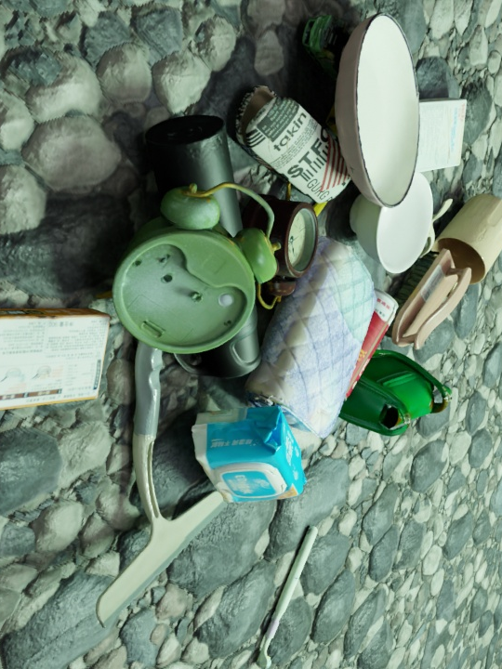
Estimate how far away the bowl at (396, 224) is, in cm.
99.7
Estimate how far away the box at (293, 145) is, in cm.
85.0
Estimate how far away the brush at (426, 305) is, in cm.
112.8
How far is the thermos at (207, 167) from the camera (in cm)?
77.4
